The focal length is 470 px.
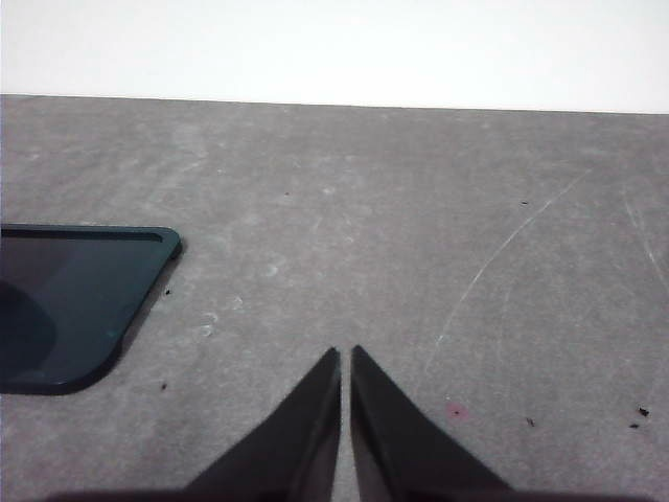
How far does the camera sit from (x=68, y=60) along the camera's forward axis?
0.66 meters

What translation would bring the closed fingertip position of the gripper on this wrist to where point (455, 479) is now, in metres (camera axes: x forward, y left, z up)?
(-0.055, -0.015, -0.003)

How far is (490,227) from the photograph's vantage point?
1.325ft

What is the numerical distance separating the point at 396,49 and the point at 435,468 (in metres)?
0.64

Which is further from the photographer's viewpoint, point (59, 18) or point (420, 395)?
point (59, 18)

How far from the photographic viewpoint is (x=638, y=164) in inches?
20.37

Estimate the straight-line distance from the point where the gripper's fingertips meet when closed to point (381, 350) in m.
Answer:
0.16

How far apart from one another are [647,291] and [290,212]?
0.28 metres

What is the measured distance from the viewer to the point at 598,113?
0.66m

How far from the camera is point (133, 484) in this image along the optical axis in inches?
8.39

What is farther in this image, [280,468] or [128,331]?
[128,331]

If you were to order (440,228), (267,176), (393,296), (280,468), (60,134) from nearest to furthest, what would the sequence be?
(280,468)
(393,296)
(440,228)
(267,176)
(60,134)

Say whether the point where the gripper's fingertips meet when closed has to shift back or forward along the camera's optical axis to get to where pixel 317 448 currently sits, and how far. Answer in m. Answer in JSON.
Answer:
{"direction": "back", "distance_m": 0.039}

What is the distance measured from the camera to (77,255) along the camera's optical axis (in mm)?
355

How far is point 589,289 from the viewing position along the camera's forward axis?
33.5 centimetres

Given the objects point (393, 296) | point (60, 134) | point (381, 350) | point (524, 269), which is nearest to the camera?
point (381, 350)

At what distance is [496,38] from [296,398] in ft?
2.09

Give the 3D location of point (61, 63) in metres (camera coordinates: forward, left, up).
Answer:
(0.665, 0.396, 0.262)

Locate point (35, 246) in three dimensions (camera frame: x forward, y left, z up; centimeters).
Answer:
(36.5, 23.7, 0.3)

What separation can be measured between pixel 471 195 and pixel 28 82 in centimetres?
65.0

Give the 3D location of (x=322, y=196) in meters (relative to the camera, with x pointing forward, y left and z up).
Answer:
(0.448, 0.019, 0.051)

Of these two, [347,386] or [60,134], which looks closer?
[347,386]

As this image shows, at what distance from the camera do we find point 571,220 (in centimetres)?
41.6

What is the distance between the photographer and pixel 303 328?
297 mm

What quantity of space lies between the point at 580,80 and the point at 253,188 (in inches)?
18.65

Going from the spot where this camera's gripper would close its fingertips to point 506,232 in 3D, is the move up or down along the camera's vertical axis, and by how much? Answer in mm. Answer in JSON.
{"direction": "up", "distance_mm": 44}

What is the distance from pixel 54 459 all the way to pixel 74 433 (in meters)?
0.01
